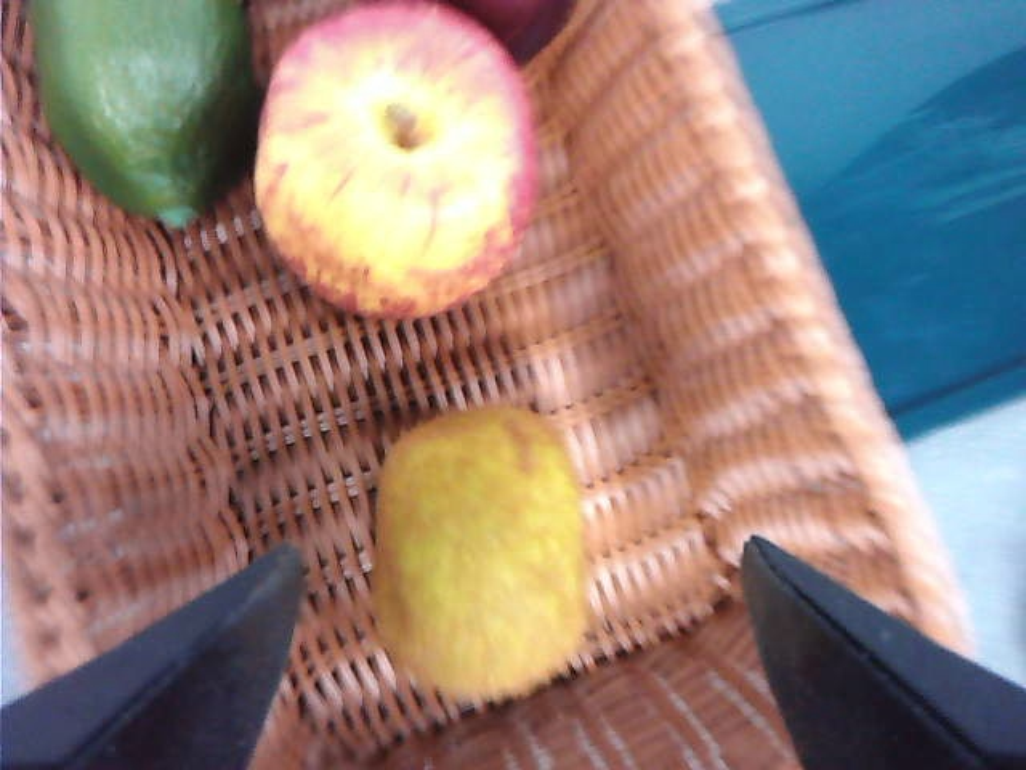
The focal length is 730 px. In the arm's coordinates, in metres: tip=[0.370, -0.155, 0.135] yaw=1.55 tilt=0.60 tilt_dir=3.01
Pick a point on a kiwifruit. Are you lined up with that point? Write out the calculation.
Kiwifruit: at (478, 544)
Spot straight below the gripper: (516, 562)
Gap right in the picture: about -0.009 m
Gap up in the picture: about 0.004 m
Picture right, in the arm's axes = (cos(yaw), sin(yaw)) = (cos(1.55), sin(1.55)) = (0.021, 1.000)
Picture up, in the arm's axes = (-sin(yaw), cos(yaw)) = (-1.000, 0.021)
Move = gap right * picture right + gap up * picture up = -0.009 * (0.021, 1.000) + 0.004 * (-1.000, 0.021) = (-0.004, -0.009) m
Target = tip + move = (0.370, -0.155) + (-0.004, -0.009) = (0.366, -0.164) m
Distance to move = sqrt((-0.004)^2 + (-0.009)^2) = 0.010 m
Lined up (within 0.02 m)? 0.010 < 0.02, so yes
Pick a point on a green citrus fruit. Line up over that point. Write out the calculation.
Green citrus fruit: at (138, 98)
Spot straight below the gripper: (516, 562)
Gap right in the picture: about -0.093 m
Gap up in the picture: about 0.112 m
Picture right, in the arm's axes = (cos(yaw), sin(yaw)) = (cos(1.55), sin(1.55)) = (0.021, 1.000)
Picture up, in the arm's axes = (-sin(yaw), cos(yaw)) = (-1.000, 0.021)
Move = gap right * picture right + gap up * picture up = -0.093 * (0.021, 1.000) + 0.112 * (-1.000, 0.021) = (-0.114, -0.091) m
Target = tip + move = (0.370, -0.155) + (-0.114, -0.091) = (0.256, -0.246) m
Distance to move = sqrt((-0.114)^2 + (-0.091)^2) = 0.146 m
Lined up already (within 0.02 m)? 0.146 >= 0.02, so no
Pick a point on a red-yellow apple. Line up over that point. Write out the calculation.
Red-yellow apple: at (398, 151)
Spot straight below the gripper: (516, 562)
Gap right in the picture: about -0.028 m
Gap up in the picture: about 0.090 m
Picture right, in the arm's axes = (cos(yaw), sin(yaw)) = (cos(1.55), sin(1.55)) = (0.021, 1.000)
Picture up, in the arm's axes = (-sin(yaw), cos(yaw)) = (-1.000, 0.021)
Move = gap right * picture right + gap up * picture up = -0.028 * (0.021, 1.000) + 0.090 * (-1.000, 0.021) = (-0.091, -0.026) m
Target = tip + move = (0.370, -0.155) + (-0.091, -0.026) = (0.279, -0.181) m
Distance to move = sqrt((-0.091)^2 + (-0.026)^2) = 0.095 m
Lined up already (within 0.02 m)? 0.095 >= 0.02, so no
